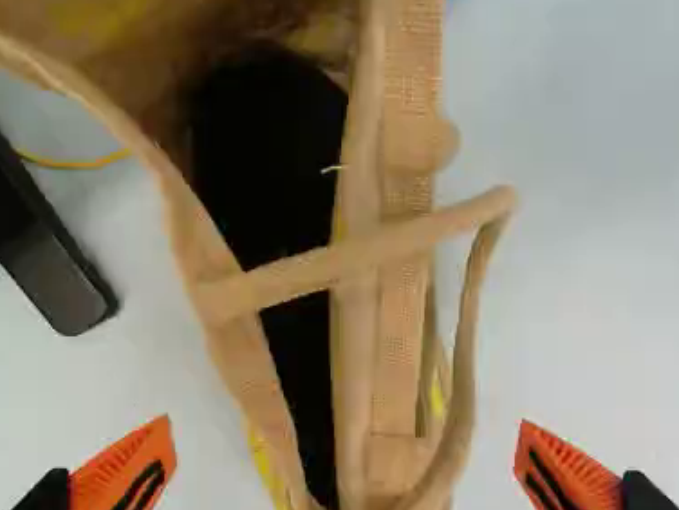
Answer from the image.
Q1. which one closer to camera, pixel x=369, y=503 or the black table leg at x=20, y=230? Reply in plain English.
A1. The closer one is pixel x=369, y=503.

Q2. which one closer to camera, the bag at x=401, y=322 or pixel x=298, y=216? Reply in plain English.
A2. The closer one is the bag at x=401, y=322.

Q3. which one closer to camera, pixel x=280, y=67 or pixel x=381, y=176? Reply in plain English.
A3. The closer one is pixel x=381, y=176.

Q4. which one closer to camera, pixel x=360, y=454 or pixel x=298, y=179? Reply in plain English.
A4. The closer one is pixel x=360, y=454.

Q5. distance from camera to pixel x=582, y=458? Reply in plain English.
A5. The depth is 13.5 centimetres.

Q6. Work out how far the black table leg at x=20, y=230 is from pixel x=298, y=179. Reply in plain English.
A6. Around 28.5 centimetres, point to point.

